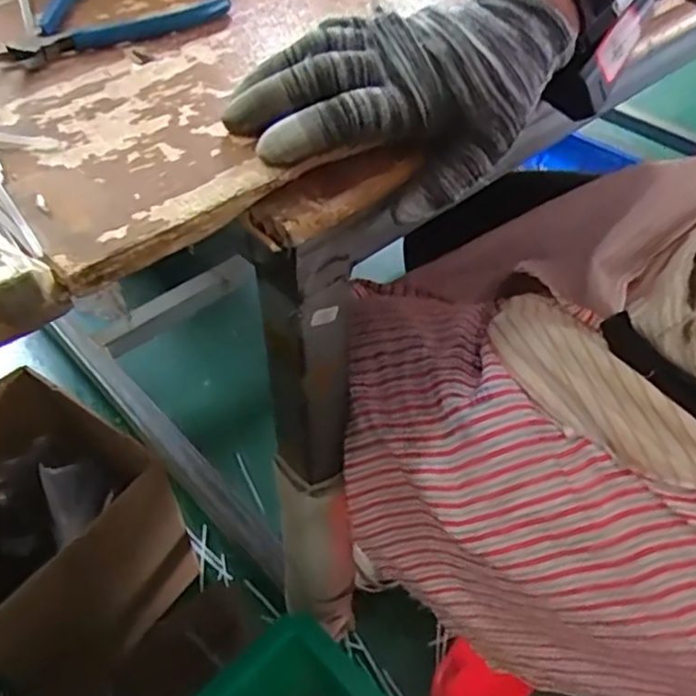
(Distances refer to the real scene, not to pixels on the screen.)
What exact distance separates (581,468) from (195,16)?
0.349 meters

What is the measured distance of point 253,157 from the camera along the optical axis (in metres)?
0.304

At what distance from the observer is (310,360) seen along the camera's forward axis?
0.380 m

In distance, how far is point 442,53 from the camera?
1.007 feet

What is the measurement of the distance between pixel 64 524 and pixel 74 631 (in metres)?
0.136

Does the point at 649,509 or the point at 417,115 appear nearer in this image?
the point at 417,115

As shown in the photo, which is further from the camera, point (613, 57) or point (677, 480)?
point (613, 57)

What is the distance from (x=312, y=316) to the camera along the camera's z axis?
1.176 feet

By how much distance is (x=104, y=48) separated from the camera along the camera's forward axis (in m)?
0.382

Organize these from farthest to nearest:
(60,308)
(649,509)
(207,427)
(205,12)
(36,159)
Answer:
1. (207,427)
2. (205,12)
3. (649,509)
4. (36,159)
5. (60,308)

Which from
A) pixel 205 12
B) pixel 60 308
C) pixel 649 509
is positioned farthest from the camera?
pixel 205 12

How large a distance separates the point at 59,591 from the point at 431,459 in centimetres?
46.3

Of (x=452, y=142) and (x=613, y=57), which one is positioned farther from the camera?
(x=613, y=57)

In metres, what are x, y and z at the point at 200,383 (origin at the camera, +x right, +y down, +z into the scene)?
(-0.265, 0.064, 1.155)

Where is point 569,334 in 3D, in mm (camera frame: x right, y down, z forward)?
(128, -8, 379)

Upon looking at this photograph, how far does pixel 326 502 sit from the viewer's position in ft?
1.602

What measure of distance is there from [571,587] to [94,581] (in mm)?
537

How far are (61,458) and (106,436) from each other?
58 millimetres

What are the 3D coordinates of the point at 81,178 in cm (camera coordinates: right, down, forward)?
(-12.1, -7.7, 29.3)

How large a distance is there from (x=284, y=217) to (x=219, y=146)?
5.1 cm

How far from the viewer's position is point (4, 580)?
2.460 ft

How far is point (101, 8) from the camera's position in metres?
0.428

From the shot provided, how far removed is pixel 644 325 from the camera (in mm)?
402
